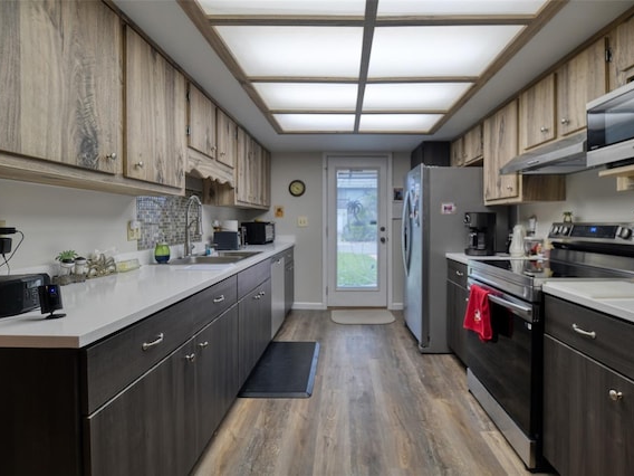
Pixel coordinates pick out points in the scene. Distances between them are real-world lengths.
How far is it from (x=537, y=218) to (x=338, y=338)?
6.78 feet

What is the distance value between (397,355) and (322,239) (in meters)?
2.01

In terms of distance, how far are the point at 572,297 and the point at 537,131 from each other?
1337mm

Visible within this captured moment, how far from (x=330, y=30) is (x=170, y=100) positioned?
966 mm

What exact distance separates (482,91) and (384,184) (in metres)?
2.19

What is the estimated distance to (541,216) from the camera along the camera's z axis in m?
2.72

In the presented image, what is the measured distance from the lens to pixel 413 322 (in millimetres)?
3371

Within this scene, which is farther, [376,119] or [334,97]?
[376,119]

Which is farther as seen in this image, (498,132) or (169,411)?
(498,132)

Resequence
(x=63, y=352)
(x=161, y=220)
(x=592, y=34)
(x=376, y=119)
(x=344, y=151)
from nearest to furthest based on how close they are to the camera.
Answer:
(x=63, y=352), (x=592, y=34), (x=161, y=220), (x=376, y=119), (x=344, y=151)

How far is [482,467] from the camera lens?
1.61m

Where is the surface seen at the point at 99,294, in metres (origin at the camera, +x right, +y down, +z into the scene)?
(-0.82, 0.21, 1.34)

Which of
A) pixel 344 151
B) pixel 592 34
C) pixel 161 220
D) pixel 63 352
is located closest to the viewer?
pixel 63 352

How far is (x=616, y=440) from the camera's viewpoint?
1129mm

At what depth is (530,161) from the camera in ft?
6.50

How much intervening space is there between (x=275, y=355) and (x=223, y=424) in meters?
0.99

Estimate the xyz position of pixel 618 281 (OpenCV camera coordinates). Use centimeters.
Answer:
(139, 20, 156)

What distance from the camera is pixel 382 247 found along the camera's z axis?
15.0 ft

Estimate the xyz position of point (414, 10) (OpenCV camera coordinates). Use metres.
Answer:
(0.43, -1.00, 1.52)

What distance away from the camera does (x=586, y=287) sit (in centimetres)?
141

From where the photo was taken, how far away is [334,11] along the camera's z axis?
1556mm

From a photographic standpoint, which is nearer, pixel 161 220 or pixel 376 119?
pixel 161 220

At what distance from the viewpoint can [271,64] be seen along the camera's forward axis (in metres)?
2.04
